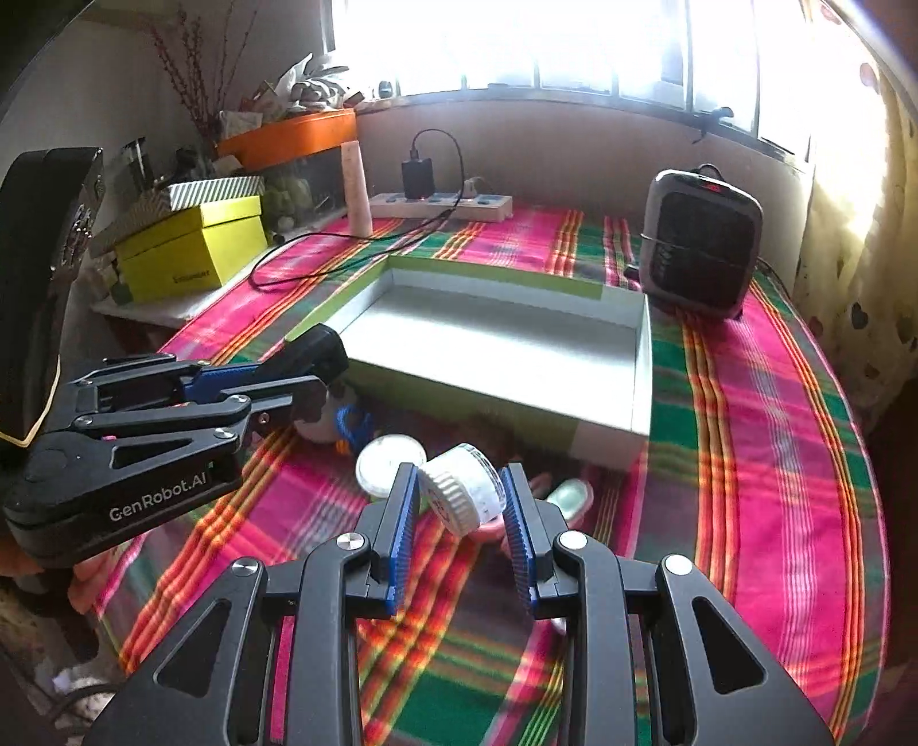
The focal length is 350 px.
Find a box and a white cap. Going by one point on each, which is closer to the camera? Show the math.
Box: at (549, 356), depth ≈ 25.2 cm
White cap: at (460, 485), depth ≈ 10.1 cm
Depths: 10.1 < 25.2
Closer: white cap
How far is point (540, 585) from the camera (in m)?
0.068
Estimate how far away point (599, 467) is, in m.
0.183
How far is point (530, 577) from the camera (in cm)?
7.1
